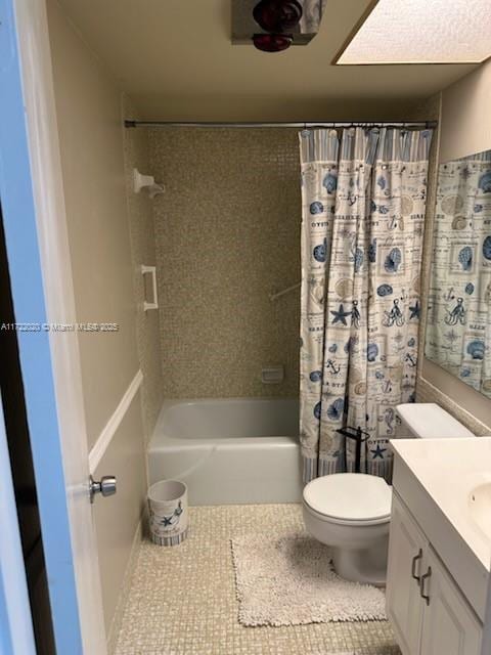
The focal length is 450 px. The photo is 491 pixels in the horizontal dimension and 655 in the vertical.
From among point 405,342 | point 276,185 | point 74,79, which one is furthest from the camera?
point 276,185

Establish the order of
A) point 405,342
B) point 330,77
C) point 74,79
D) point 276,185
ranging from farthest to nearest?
point 276,185
point 405,342
point 330,77
point 74,79

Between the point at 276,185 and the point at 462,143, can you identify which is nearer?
the point at 462,143

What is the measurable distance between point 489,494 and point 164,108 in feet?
7.82

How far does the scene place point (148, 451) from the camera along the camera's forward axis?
8.54ft

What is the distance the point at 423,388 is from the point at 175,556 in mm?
1587

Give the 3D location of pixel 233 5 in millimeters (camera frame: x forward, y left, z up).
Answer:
(1359, 36, 976)

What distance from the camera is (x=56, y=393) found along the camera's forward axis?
744 millimetres

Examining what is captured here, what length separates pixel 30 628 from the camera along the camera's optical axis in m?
0.72

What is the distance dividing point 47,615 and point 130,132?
2.17 meters

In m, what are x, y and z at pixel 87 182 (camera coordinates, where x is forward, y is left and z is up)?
(1.63, 0.57, 0.53)

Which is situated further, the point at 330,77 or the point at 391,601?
the point at 330,77

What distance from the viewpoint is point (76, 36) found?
5.04 feet

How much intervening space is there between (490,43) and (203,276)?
6.75ft

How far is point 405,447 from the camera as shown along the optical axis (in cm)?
158

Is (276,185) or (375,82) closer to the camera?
(375,82)

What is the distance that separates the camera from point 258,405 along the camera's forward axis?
11.0 ft

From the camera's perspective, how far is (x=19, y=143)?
0.64 meters

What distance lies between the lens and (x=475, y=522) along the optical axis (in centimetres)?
118

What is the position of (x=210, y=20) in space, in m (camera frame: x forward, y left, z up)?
(1.46, 0.12, 1.00)

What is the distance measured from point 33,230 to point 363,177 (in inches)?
78.6

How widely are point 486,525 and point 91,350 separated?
1.39 metres

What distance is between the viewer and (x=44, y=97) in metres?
0.76
